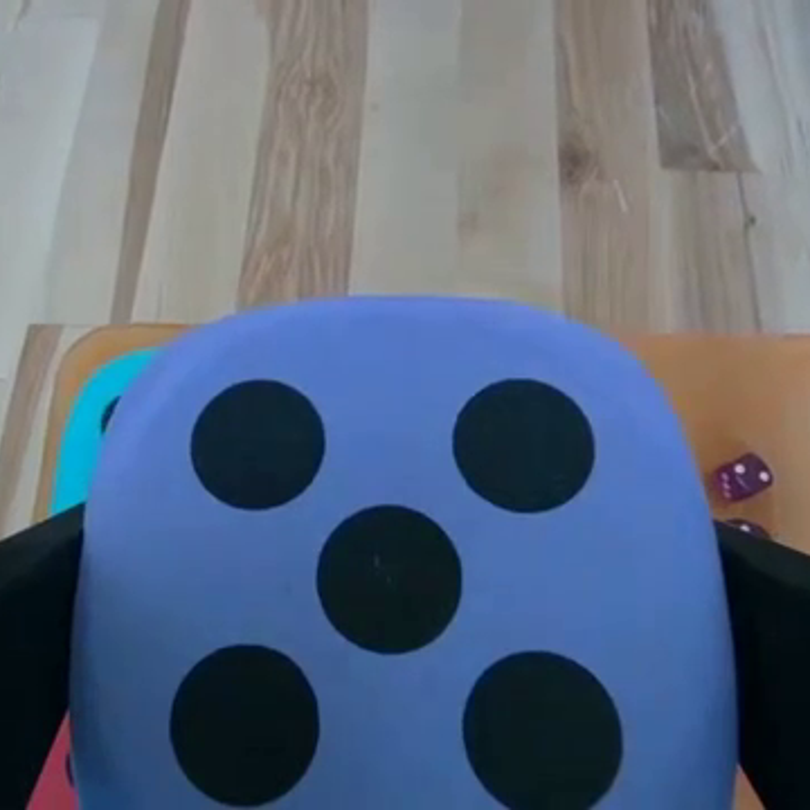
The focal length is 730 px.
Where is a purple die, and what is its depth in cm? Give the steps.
Position in the image: (399, 615)
Endpoints: (83, 555), (715, 552)
Size in the image = sqrt((715 - 83)**2 + (555 - 552)**2) = 632 px
Real size ~ 7.3 cm
Distance = focal length * real size / size in the image = 730 * 7.3 / 632 = 8.4 cm
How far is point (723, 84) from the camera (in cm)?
32.9
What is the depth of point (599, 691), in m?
0.078
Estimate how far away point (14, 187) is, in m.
0.334
